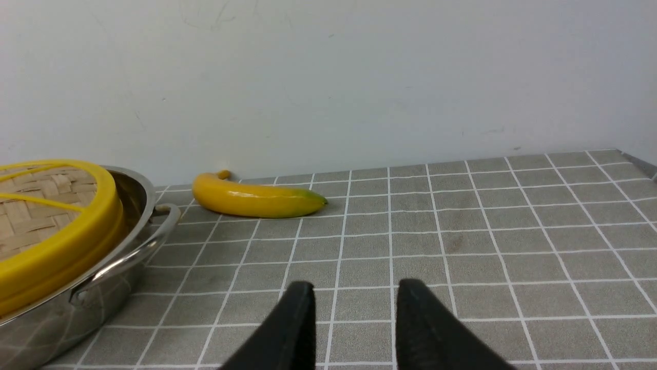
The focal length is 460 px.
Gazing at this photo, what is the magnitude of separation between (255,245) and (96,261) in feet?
0.431

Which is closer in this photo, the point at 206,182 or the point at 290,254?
the point at 290,254

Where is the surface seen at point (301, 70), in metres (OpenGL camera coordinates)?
(-0.039, 0.131, -0.496)

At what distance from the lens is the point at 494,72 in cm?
48.9

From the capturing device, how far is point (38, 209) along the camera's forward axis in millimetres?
400

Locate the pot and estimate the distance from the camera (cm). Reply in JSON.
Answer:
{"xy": [108, 280], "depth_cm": 31.7}

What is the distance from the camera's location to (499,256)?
378 mm

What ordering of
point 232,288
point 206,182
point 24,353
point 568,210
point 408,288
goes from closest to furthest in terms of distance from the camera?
1. point 408,288
2. point 24,353
3. point 232,288
4. point 568,210
5. point 206,182

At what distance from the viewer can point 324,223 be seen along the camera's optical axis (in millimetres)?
445

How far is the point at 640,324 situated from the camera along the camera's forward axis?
0.988ft

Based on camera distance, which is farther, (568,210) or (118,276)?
(568,210)

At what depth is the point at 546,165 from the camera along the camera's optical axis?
1.666 ft

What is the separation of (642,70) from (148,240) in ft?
1.635

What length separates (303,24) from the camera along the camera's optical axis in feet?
1.546

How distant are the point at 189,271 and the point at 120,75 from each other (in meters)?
0.248

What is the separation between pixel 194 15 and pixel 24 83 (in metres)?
0.215

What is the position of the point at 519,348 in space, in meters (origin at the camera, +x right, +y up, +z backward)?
(0.115, -0.098, -0.296)

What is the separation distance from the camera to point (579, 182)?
0.466m
